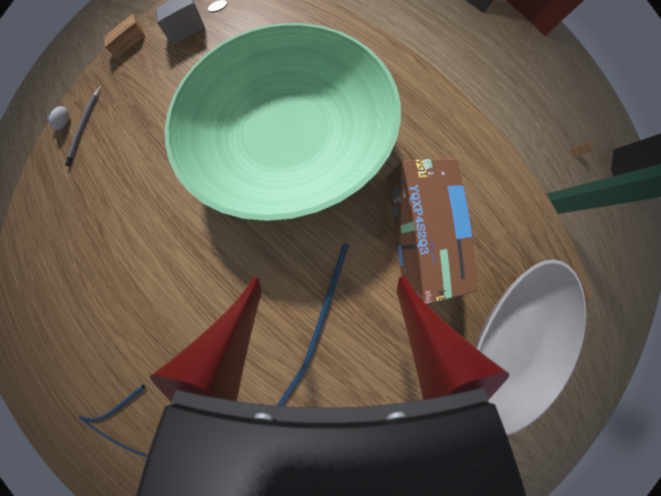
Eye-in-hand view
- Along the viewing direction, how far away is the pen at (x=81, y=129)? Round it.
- 16 centimeters
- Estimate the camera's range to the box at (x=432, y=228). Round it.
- 14 centimeters
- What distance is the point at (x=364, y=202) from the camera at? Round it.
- 18 centimeters
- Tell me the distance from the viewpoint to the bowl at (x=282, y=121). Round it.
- 17 centimeters
